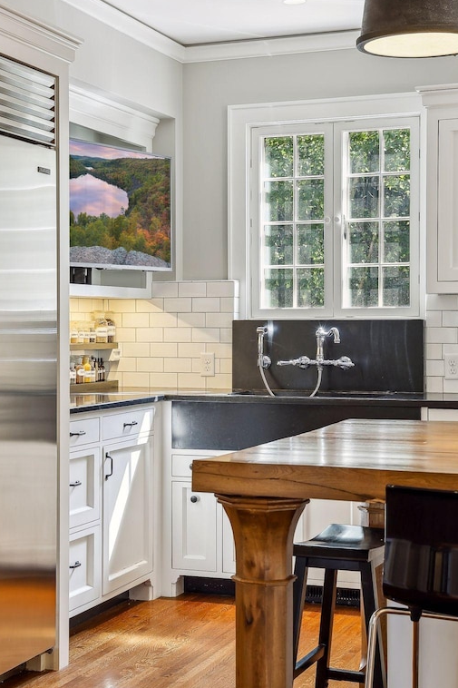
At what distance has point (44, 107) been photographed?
377cm

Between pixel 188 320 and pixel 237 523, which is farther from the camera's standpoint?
pixel 188 320

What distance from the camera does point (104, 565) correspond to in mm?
4426

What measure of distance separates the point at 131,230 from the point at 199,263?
60cm

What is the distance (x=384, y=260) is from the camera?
17.5ft

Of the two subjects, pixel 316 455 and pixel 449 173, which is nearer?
pixel 316 455

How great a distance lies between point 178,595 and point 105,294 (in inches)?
61.4

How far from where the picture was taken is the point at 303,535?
4726 mm

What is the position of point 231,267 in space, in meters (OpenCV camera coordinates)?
(0.02, -0.43, 5.58)

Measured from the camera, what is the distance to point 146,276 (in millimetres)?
5605

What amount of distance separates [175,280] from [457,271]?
1.63 meters

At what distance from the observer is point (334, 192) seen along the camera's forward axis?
542 cm

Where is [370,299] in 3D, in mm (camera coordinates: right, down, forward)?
(753, -239, 5370)

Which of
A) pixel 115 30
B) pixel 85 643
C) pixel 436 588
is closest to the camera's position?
pixel 436 588

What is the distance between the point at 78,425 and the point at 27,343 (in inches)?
26.9

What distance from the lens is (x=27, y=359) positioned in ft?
11.8

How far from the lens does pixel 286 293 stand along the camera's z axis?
18.1 ft

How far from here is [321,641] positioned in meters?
3.40

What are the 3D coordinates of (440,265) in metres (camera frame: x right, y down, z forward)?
(1.02, -0.38, 4.87)

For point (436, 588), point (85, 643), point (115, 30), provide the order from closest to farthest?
point (436, 588) → point (85, 643) → point (115, 30)

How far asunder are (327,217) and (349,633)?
2216mm

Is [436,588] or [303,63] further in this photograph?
[303,63]

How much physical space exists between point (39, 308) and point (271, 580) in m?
1.49
